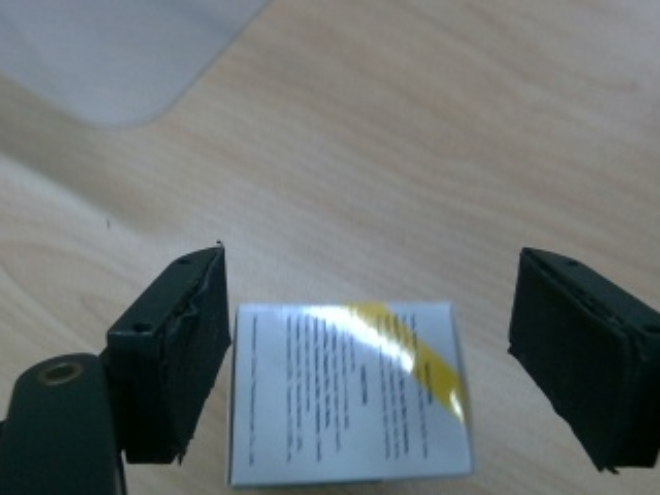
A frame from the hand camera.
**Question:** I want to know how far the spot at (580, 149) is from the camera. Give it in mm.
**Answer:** 213mm

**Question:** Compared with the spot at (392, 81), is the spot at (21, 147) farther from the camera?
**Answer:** nope

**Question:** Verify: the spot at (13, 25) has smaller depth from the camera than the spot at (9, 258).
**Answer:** nope

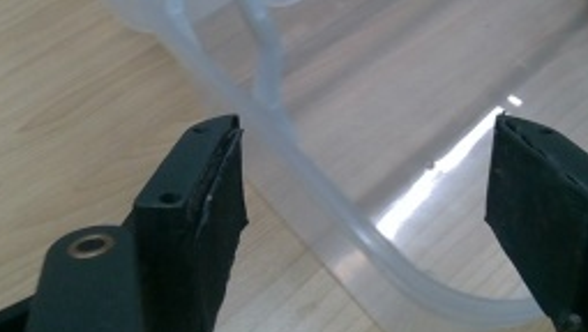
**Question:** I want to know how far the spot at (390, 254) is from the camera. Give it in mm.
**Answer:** 234mm

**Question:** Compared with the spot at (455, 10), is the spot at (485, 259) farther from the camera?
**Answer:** nope

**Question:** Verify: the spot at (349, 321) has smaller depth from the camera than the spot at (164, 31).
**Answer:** nope

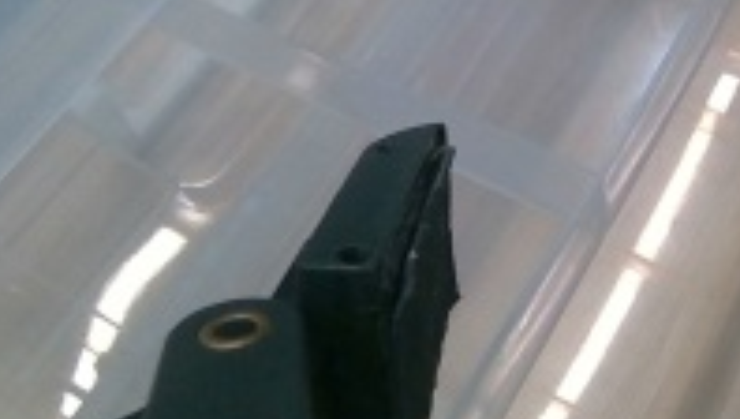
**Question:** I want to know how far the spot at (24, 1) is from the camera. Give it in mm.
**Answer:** 419mm

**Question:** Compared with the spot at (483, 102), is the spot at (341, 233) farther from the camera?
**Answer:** nope

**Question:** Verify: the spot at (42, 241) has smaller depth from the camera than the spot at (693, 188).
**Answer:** nope

